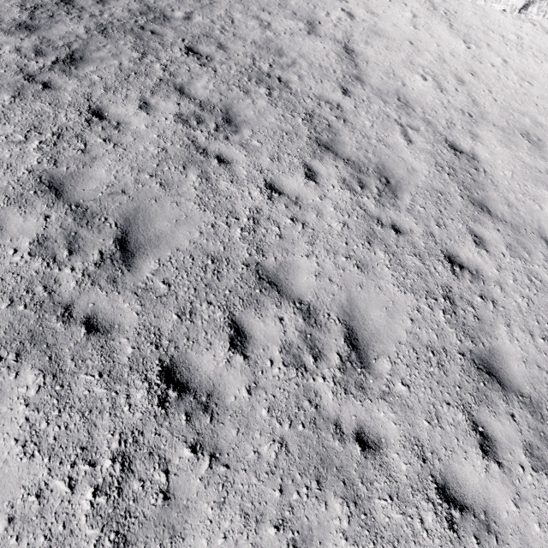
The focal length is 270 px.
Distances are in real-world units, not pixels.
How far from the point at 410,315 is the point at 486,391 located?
168cm

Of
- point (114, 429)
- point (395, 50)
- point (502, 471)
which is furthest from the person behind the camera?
point (395, 50)

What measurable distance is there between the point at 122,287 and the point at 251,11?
40.2ft

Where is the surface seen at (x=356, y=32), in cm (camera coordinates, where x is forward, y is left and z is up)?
(1098, -331, 970)

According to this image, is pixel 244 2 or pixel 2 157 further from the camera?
pixel 244 2

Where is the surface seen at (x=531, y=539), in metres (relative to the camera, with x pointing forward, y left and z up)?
(3.73, -3.50, -3.62)

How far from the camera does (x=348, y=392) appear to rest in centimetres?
415

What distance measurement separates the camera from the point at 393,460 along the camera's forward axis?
3.83 m

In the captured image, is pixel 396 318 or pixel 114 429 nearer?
pixel 114 429

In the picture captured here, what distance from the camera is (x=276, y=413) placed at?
12.5 feet

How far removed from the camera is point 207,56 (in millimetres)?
8109

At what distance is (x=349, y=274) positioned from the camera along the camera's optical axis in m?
5.17

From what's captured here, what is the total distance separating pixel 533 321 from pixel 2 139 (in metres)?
10.7

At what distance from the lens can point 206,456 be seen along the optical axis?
3.38 m

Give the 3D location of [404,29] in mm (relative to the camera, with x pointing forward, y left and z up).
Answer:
(11547, -5503, 10302)

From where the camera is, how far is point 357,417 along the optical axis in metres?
4.01

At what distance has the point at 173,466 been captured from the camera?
10.7ft

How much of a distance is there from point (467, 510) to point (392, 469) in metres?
1.14

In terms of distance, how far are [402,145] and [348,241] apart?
4048 mm

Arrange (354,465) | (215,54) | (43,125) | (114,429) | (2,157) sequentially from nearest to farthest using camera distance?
(114,429)
(354,465)
(2,157)
(43,125)
(215,54)

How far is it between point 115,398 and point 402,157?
26.6ft

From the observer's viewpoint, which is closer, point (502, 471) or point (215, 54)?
point (502, 471)

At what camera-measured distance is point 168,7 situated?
9.45 m
